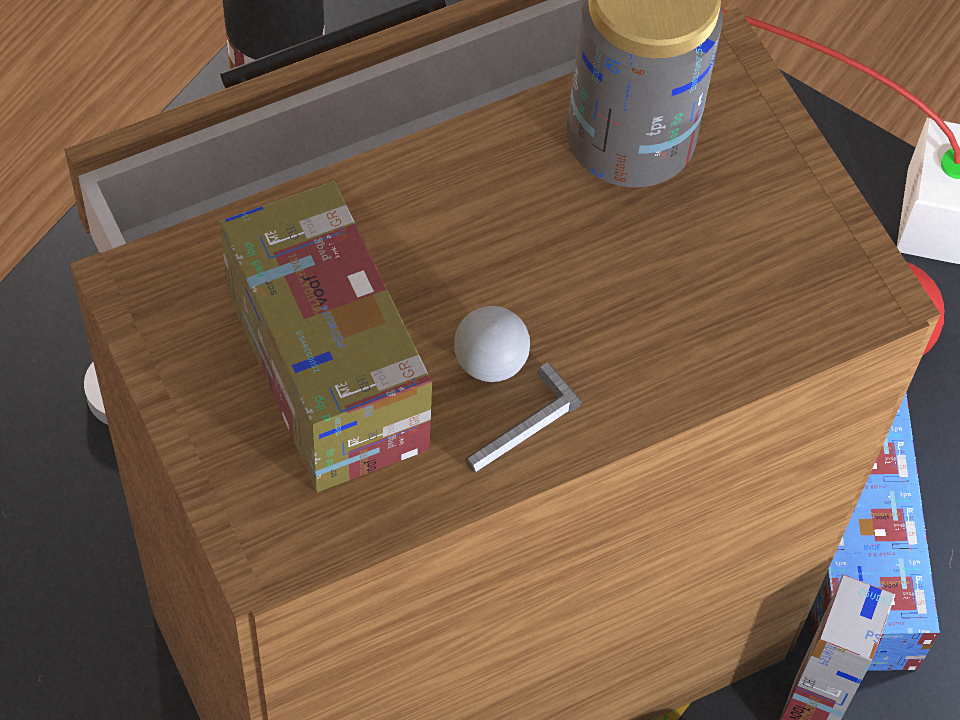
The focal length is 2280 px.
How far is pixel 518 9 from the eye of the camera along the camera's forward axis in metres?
1.359

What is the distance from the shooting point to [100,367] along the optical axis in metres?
1.296

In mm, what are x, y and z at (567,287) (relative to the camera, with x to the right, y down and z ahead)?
(47, -39, 1232)

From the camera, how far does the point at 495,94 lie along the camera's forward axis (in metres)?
1.405

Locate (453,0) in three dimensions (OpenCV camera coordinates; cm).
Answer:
(-2.3, -30.8, 194.9)

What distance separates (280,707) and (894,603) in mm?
539

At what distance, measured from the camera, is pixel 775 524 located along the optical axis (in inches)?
55.00

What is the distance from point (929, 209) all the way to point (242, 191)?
2.124ft

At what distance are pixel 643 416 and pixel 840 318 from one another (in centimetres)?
12.5

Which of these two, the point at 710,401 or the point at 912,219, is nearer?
the point at 710,401

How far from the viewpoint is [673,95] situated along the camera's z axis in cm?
118.3

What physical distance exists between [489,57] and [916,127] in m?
1.461

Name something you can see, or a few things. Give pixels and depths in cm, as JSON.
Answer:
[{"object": "box", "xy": [327, 335], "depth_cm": 112.5}]

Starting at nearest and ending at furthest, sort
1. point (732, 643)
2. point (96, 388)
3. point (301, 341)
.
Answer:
point (301, 341), point (732, 643), point (96, 388)

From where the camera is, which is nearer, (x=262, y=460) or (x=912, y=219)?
(x=262, y=460)

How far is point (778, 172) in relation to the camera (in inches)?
50.11

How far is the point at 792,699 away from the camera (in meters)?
1.571

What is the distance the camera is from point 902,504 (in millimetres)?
1655
